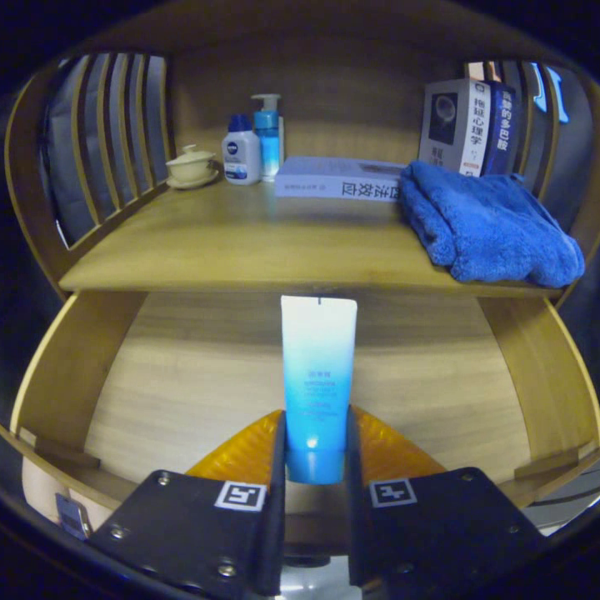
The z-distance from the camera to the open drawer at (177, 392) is 24.2 centimeters.
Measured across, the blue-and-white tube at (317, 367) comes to 3.2 centimeters.
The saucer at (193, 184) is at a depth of 35.7 centimeters.
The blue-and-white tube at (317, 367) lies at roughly 12.4 centimeters from the camera.
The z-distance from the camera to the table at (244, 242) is 23.1 centimeters.
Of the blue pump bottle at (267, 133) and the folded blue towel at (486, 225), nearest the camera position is the folded blue towel.
